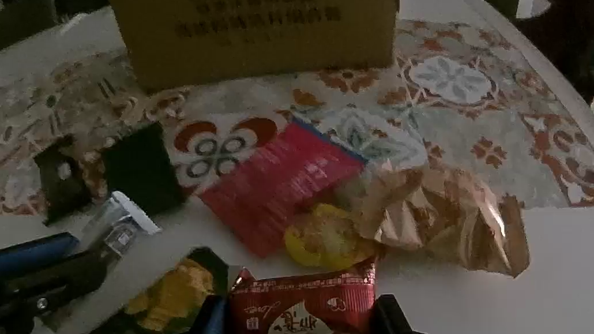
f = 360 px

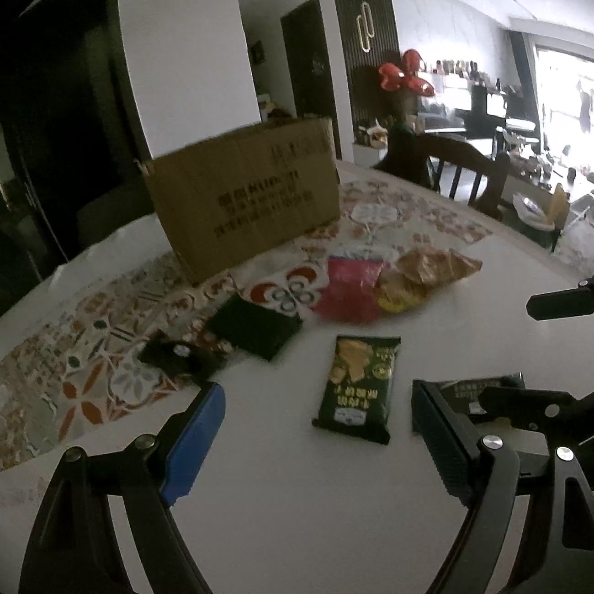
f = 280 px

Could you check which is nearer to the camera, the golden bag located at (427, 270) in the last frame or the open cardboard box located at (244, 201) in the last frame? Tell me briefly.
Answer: The golden bag is nearer.
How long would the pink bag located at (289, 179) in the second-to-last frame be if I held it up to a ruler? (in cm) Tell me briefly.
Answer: close to 7.4 cm
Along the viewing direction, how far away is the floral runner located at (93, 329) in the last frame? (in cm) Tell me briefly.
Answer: About 29.5 cm from the camera.
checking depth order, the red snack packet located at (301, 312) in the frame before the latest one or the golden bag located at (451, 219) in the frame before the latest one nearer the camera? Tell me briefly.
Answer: The nearer one is the red snack packet.
